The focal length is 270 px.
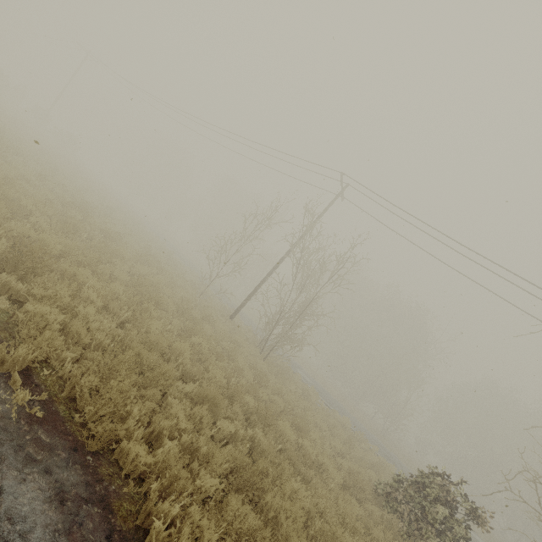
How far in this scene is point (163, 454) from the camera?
155 inches

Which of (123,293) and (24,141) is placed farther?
(24,141)

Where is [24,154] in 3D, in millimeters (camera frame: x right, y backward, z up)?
(-11913, -13078, 5620)

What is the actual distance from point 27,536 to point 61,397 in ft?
5.46

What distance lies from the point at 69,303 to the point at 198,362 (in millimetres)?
4279

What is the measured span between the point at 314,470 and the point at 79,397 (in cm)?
666

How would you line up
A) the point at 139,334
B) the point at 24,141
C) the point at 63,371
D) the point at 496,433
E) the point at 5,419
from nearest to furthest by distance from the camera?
the point at 5,419, the point at 63,371, the point at 139,334, the point at 24,141, the point at 496,433

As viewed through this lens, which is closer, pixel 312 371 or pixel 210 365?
pixel 210 365

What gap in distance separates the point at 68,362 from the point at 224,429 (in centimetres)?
320

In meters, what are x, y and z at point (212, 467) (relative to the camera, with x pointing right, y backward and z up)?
(-0.91, -4.18, -3.03)

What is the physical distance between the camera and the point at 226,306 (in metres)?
20.9

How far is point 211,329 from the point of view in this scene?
1218 centimetres

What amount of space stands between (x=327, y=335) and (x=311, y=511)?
33.3 metres

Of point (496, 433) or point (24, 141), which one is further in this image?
point (496, 433)

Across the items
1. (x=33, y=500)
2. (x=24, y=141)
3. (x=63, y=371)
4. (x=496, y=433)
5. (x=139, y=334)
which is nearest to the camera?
(x=33, y=500)

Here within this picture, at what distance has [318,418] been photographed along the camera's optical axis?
11.6 meters

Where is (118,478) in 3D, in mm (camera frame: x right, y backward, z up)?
(-1913, -3391, -2601)

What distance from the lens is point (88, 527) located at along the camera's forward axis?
2.76m

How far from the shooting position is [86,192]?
17.8m

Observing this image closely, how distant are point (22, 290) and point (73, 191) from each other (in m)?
12.4

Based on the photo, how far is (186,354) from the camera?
6.88m

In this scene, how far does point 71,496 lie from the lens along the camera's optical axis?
288cm
